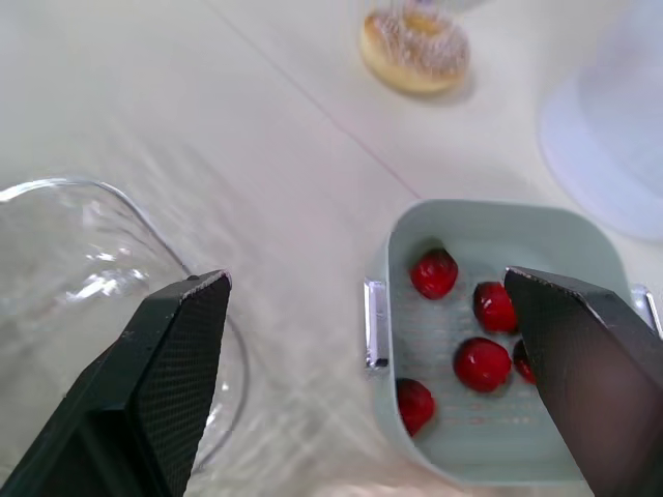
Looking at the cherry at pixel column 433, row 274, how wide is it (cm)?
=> 3.0 cm
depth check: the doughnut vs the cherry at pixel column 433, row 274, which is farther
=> the doughnut
